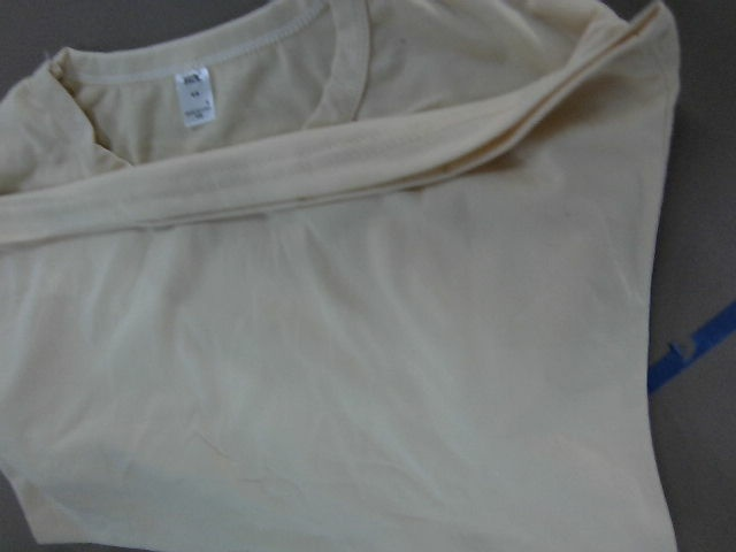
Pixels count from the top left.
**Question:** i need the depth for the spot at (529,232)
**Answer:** 0.244 meters

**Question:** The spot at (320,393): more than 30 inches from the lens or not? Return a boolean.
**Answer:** false

